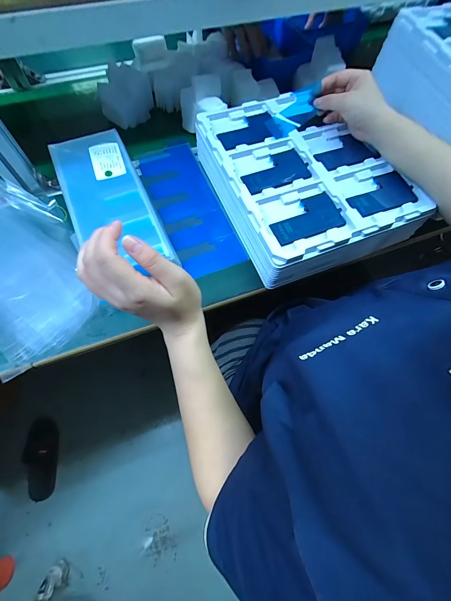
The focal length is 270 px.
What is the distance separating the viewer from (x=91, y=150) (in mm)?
475

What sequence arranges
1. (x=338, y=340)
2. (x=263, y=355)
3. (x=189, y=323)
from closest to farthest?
1. (x=338, y=340)
2. (x=189, y=323)
3. (x=263, y=355)

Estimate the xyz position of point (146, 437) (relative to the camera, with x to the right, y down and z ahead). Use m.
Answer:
(-0.277, 0.481, 0.955)

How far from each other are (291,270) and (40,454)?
1.028 metres

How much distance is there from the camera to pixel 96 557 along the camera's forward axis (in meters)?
0.829

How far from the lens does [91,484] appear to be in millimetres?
900

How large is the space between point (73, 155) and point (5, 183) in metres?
0.116

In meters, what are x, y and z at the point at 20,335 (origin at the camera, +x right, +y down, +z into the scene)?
(-0.291, 0.049, 0.387)

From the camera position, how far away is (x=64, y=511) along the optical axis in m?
0.868

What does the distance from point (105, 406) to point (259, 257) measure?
0.867 m

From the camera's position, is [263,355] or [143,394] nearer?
[263,355]

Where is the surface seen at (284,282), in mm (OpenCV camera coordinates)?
(93, -28, 428)

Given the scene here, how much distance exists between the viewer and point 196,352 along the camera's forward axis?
29.4cm

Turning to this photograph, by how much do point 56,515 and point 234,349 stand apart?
891 mm

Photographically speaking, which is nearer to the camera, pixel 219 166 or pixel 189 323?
pixel 189 323

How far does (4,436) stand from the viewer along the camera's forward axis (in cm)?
86.7

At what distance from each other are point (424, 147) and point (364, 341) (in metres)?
0.351

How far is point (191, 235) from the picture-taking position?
46.6 centimetres

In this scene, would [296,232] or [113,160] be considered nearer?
[296,232]

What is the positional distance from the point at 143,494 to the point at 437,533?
1.026 m

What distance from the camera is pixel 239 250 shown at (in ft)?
1.514

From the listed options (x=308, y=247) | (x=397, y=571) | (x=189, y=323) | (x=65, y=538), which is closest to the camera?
(x=397, y=571)

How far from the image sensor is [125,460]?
931mm
